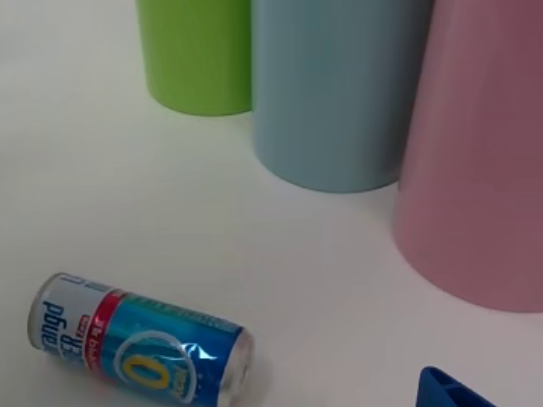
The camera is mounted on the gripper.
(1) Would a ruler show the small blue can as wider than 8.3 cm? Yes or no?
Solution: No
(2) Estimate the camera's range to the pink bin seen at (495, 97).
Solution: 32.0 cm
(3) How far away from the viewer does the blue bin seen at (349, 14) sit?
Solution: 39.7 cm
